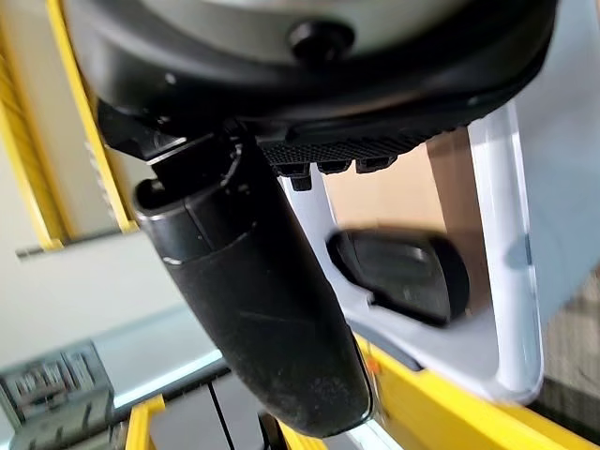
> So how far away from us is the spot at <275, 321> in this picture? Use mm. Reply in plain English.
The spot at <275, 321> appears at a camera distance of 68 millimetres.
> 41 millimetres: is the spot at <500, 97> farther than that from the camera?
yep
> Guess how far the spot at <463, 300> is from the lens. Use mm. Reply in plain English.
Along the camera's viewing axis, the spot at <463, 300> is 336 millimetres out.
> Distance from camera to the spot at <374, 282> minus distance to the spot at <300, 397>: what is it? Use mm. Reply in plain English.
Measured from the camera, the spot at <374, 282> sits behind the spot at <300, 397> by 393 millimetres.
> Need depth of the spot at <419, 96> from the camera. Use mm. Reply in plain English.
The distance between the camera and the spot at <419, 96> comes out to 60 millimetres.
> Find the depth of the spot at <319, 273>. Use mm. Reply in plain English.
The spot at <319, 273> lies at roughly 77 millimetres from the camera.
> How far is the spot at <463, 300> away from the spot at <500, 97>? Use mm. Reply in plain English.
Measured point to point, the spot at <463, 300> and the spot at <500, 97> are 330 millimetres apart.
